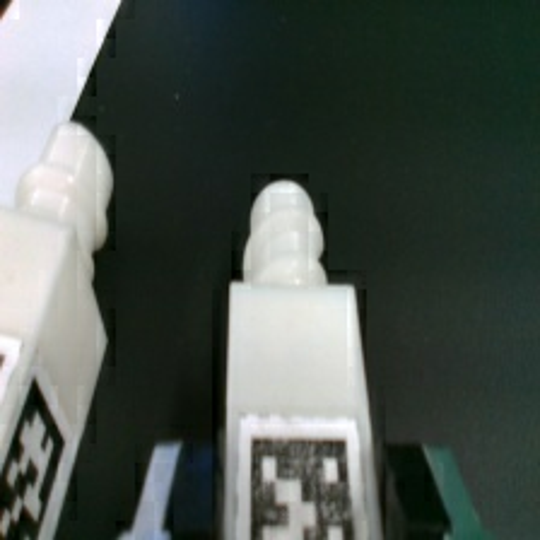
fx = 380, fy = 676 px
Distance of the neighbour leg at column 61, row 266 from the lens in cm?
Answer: 8.8 centimetres.
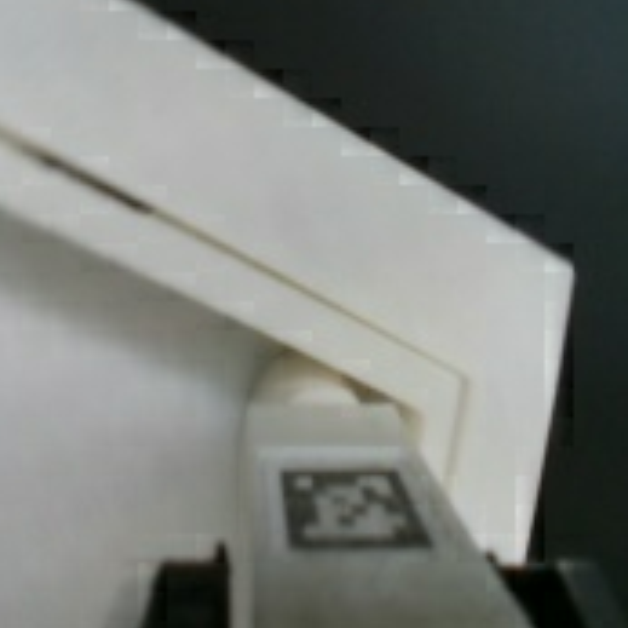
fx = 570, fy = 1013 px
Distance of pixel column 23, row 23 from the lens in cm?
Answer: 10.3 centimetres.
